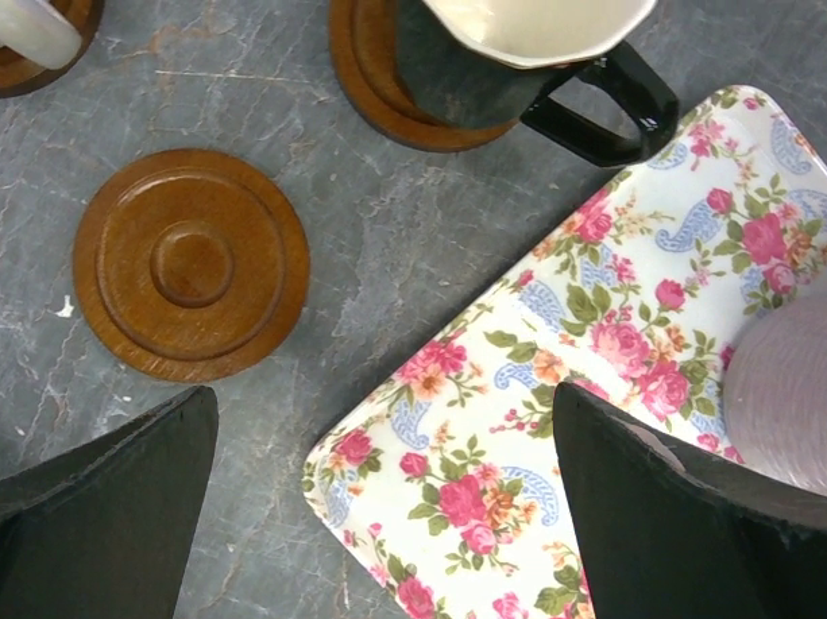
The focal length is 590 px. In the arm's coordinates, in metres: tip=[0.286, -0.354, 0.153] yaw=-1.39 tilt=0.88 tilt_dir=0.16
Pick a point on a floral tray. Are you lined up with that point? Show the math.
Floral tray: at (723, 229)
Spot straight below the gripper: (374, 363)
Error right in the image ≈ 0.177 m
Error up in the image ≈ 0.066 m
Image right, in the arm's axes = (cos(yaw), sin(yaw)) = (cos(-1.39), sin(-1.39)) = (0.180, -0.984)
Image up, in the arm's axes = (-sin(yaw), cos(yaw)) = (0.984, 0.180)
Move = error right · image right + error up · image up = 0.177 · (0.180, -0.984) + 0.066 · (0.984, 0.180) = (0.097, -0.162) m
Target = tip + move = (0.286, -0.354) + (0.097, -0.162) = (0.383, -0.516) m
Distance to move = √(0.097² + (-0.162)²) = 0.189 m
Lined up (within 0.02 m)? 0.189 ≥ 0.02, so no
